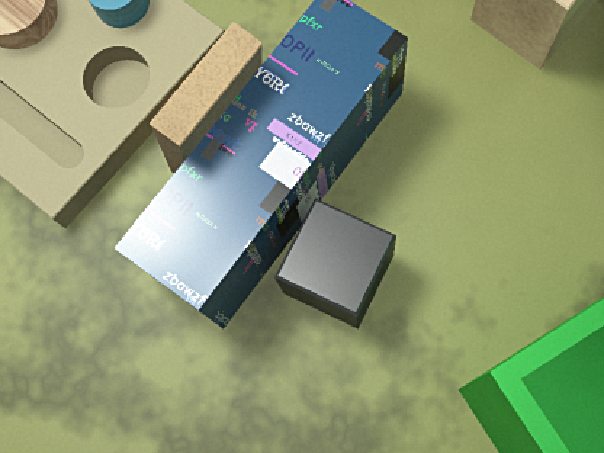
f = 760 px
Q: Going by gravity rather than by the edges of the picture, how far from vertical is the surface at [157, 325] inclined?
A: 90°
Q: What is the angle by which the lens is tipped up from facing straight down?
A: 16°
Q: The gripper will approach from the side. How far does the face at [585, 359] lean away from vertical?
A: 90°
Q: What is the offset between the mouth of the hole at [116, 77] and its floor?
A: 1.3cm
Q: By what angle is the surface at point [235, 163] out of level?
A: 0°
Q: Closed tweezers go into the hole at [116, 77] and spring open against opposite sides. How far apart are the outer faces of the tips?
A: 3.1cm
